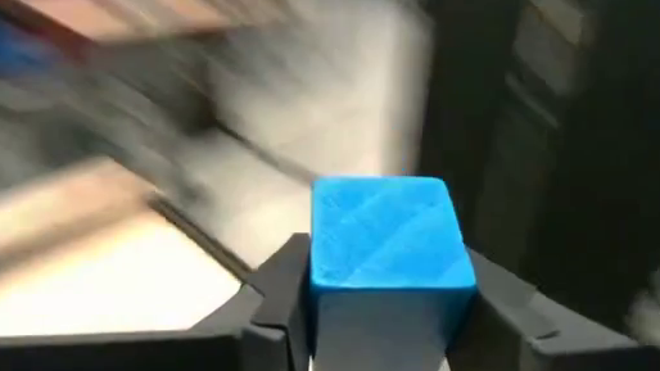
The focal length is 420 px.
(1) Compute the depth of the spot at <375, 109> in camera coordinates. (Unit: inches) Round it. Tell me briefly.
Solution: Approximately 126 in.
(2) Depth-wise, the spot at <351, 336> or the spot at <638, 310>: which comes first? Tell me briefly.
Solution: The spot at <351, 336>.
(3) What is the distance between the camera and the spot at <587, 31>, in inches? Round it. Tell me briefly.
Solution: Maybe 31 in.
